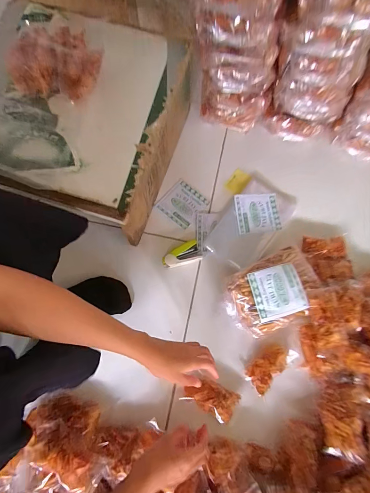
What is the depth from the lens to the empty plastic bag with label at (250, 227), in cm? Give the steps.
Edge pixels: (276, 187), (221, 262)
Physical size parallel to the image plane ≈ 21.1 cm
Apparent size = √((276 − 221)² + (262 − 187)²) = 93 px
Focal length ≈ 270 px
Distance from the camera = focal length × physical size ÷ apparent size = 270 × 21.1 ÷ 93 = 61.3 cm
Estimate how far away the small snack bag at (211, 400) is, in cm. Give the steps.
Edge pixels: (184, 387), (233, 413)
Physical size parallel to the image plane ≈ 10.2 cm
Apparent size = √((233 − 184)² + (413 − 387)²) = 55 px
Distance from the camera = focal length × physical size ÷ apparent size = 270 × 10.2 ÷ 55 = 50.1 cm
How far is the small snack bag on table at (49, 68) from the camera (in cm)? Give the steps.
Edge pixels: (7, 64), (101, 64)
Physical size parallel to the image plane ≈ 16.7 cm
Apparent size = 101 − 7 = 94 px
Distance from the camera = focal length × physical size ÷ apparent size = 270 × 16.7 ÷ 94 = 48.0 cm
